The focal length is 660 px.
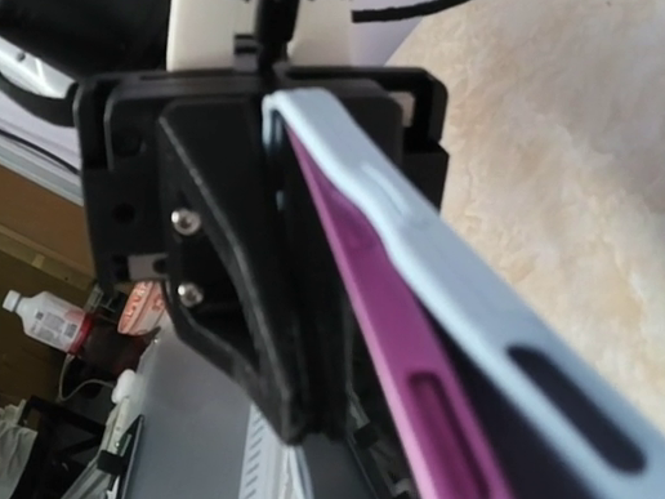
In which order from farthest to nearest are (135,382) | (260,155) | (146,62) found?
(135,382) > (146,62) > (260,155)

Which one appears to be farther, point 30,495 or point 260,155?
point 30,495

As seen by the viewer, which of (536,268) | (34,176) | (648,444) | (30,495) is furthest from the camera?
(30,495)

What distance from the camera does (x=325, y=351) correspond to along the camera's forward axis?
0.363ft

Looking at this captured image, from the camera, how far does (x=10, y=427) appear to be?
2530 mm

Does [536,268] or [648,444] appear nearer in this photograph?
[648,444]

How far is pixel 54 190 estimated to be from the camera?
2.587 ft

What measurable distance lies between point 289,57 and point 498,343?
4.97 inches

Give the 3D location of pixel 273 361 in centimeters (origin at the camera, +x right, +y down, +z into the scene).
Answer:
(-1.0, 1.9, 11.1)

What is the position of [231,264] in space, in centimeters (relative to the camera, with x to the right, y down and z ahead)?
(-2.0, 0.3, 12.7)

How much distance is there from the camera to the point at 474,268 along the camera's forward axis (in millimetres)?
80

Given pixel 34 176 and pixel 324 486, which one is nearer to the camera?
pixel 324 486

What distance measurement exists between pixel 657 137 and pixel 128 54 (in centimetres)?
22.3

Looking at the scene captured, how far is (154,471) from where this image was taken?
0.667m

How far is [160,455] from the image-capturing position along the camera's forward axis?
0.674m

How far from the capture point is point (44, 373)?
442.6 centimetres

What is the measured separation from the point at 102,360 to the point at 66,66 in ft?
2.805

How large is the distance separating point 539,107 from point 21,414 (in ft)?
10.322

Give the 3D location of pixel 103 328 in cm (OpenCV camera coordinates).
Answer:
(-35.7, 12.2, 98.7)

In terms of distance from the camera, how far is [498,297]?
0.075 m

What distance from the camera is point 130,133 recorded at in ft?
0.499

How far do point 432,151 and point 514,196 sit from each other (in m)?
0.178

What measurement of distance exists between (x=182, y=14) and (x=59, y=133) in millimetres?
666
